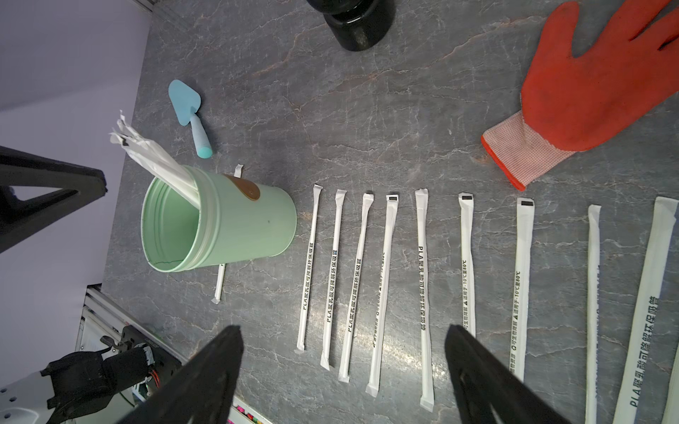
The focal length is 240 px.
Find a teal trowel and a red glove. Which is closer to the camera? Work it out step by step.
Teal trowel: at (185, 98), depth ≈ 49.3 cm
Red glove: at (585, 94), depth ≈ 22.5 cm
Depths: 22.5 < 49.3
Closer to the camera: red glove
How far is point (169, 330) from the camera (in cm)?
47.6
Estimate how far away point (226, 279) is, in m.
0.42
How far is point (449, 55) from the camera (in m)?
0.29
